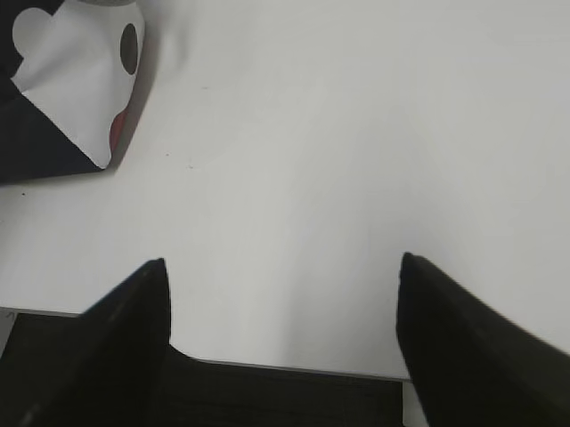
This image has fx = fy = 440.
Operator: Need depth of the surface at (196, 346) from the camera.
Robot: Estimated at 0.325 meters.
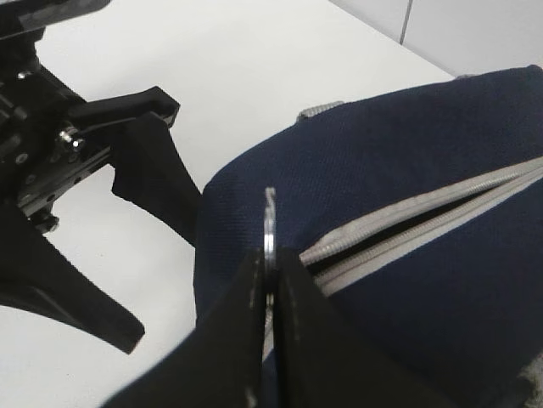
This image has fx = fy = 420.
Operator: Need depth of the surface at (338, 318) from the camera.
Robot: Estimated at 0.082 meters.
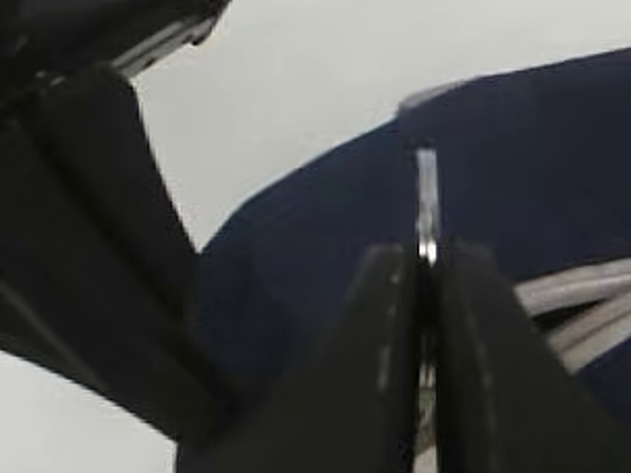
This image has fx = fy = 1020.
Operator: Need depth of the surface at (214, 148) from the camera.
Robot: Estimated at 0.497 meters.
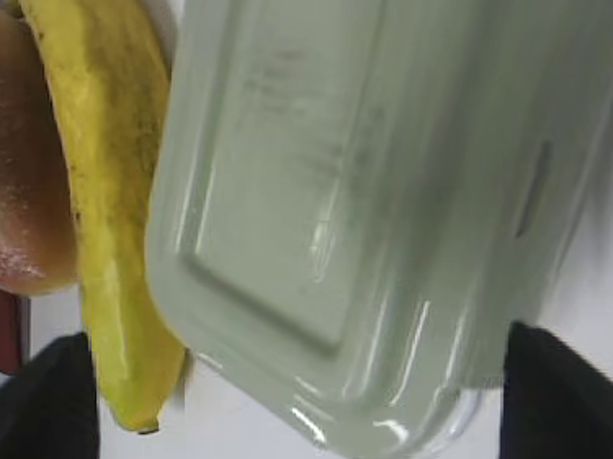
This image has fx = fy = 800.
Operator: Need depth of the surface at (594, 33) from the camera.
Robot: Estimated at 0.146 meters.
